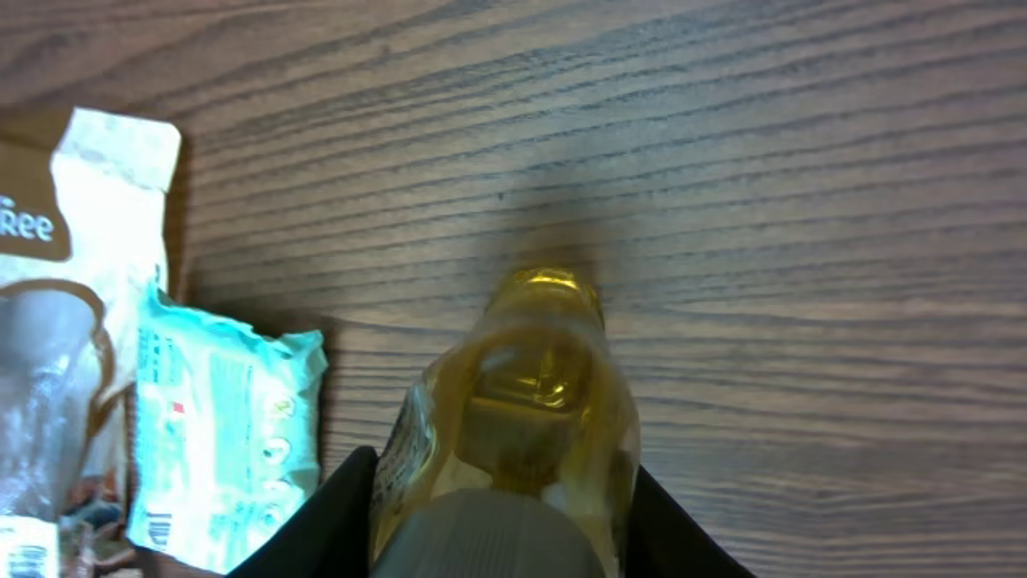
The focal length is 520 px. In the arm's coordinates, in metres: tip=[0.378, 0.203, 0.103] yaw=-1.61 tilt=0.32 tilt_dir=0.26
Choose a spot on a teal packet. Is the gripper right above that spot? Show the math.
Teal packet: pixel (230, 382)
Where the gripper would land: (537, 341)
Gap right in the picture: about -0.109 m
Gap up in the picture: about -0.012 m
Picture right, in the arm's axes = (cos(yaw), sin(yaw)) = (cos(-1.61), sin(-1.61)) = (-0.039, -0.999)
Picture up, in the arm's axes = (-sin(yaw), cos(yaw)) = (0.999, -0.039)
Move = gap right * picture right + gap up * picture up = -0.109 * (-0.039, -0.999) + (-0.012) * (0.999, -0.039) = (-0.008, 0.109) m
Target = tip + move = (0.378, 0.203) + (-0.008, 0.109) = (0.370, 0.312) m
Length of the move = sqrt((-0.008)^2 + 0.109^2) = 0.109 m
Lined up (within 0.02 m)? 0.109 >= 0.02, so no
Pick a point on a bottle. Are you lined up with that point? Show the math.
Bottle: pixel (519, 416)
Where the gripper would land: (537, 341)
Gap right in the picture: about 0.002 m
Gap up in the picture: about 0.014 m, after correcting for the viewing angle (in raw pixels, the point is below the landing spot)
Picture right, in the arm's axes = (cos(yaw), sin(yaw)) = (cos(-1.61), sin(-1.61)) = (-0.039, -0.999)
Picture up, in the arm's axes = (-sin(yaw), cos(yaw)) = (0.999, -0.039)
Move = gap right * picture right + gap up * picture up = 0.002 * (-0.039, -0.999) + 0.014 * (0.999, -0.039) = (0.014, -0.003) m
Target = tip + move = (0.378, 0.203) + (0.014, -0.003) = (0.392, 0.200) m
Length of the move = sqrt(0.014^2 + (-0.003)^2) = 0.014 m
Lined up (within 0.02 m)? 0.014 < 0.02, so yes
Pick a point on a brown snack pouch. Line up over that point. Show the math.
Brown snack pouch: pixel (87, 159)
Where the gripper would land: (537, 341)
Gap right in the picture: about -0.176 m
Gap up in the picture: about 0.069 m
Picture right, in the arm's axes = (cos(yaw), sin(yaw)) = (cos(-1.61), sin(-1.61)) = (-0.039, -0.999)
Picture up, in the arm's axes = (-sin(yaw), cos(yaw)) = (0.999, -0.039)
Move = gap right * picture right + gap up * picture up = -0.176 * (-0.039, -0.999) + 0.069 * (0.999, -0.039) = (0.076, 0.173) m
Target = tip + move = (0.378, 0.203) + (0.076, 0.173) = (0.454, 0.376) m
Length of the move = sqrt(0.076^2 + 0.173^2) = 0.189 m
Lined up to begin with (within 0.02 m)? 0.189 >= 0.02, so no
